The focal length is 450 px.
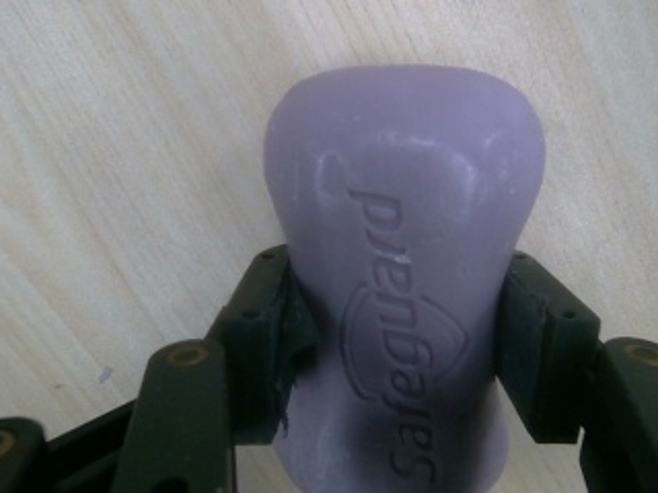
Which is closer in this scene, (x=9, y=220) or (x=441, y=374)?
(x=441, y=374)

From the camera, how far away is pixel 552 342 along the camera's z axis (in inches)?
2.67

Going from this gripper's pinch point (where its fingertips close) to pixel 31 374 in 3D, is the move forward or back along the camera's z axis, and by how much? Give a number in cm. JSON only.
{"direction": "forward", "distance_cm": 1.9}

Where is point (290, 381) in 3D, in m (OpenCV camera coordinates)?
(-0.007, 0.025, 0.083)

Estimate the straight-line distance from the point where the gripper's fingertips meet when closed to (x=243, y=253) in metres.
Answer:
0.04

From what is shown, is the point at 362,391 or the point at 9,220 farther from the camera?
the point at 9,220

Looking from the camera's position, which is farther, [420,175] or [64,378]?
[64,378]

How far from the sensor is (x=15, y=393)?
0.13 metres

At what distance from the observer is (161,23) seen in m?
0.10

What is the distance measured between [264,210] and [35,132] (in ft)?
0.19

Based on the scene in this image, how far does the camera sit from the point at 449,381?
0.256 ft

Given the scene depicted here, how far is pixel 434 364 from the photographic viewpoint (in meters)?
0.08

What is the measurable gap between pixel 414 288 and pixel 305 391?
30mm

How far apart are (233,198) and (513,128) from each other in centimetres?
6.8

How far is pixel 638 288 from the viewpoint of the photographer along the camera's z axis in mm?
114

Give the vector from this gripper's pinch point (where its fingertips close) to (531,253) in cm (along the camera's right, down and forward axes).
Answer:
(3.8, -0.5, 0.1)

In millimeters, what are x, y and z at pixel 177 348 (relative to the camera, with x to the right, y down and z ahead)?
(-23, 16, 69)

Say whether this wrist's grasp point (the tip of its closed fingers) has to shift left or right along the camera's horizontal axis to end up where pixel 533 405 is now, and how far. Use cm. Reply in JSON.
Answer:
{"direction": "right", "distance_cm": 2.0}

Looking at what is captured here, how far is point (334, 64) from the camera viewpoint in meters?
0.10

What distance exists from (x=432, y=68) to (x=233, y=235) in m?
0.06

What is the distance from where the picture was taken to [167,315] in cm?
12.3

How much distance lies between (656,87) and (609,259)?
4.3cm

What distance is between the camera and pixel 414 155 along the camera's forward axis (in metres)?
0.07

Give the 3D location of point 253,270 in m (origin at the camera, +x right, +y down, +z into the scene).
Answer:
(-0.014, 0.005, 0.086)

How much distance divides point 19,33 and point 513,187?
0.366ft
